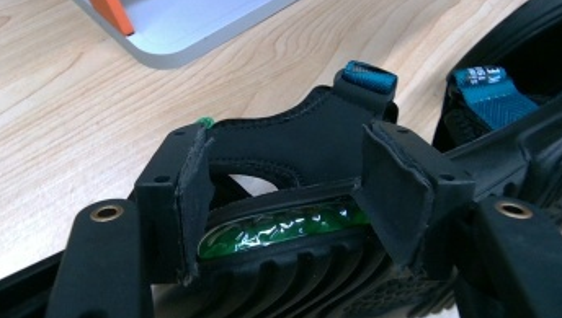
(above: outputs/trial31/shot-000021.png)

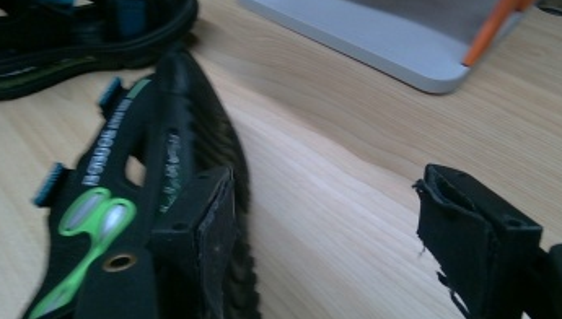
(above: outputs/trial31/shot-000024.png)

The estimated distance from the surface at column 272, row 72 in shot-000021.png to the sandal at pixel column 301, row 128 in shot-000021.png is 11.5 centimeters.
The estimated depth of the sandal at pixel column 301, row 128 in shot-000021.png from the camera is 12.0 centimeters.
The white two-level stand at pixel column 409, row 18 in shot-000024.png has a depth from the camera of 31.1 centimeters.
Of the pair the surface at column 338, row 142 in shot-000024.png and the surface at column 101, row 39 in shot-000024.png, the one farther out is the surface at column 101, row 39 in shot-000024.png.
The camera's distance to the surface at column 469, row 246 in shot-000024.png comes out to 7.5 centimeters.
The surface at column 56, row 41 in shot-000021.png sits 22.0 centimeters from the camera.
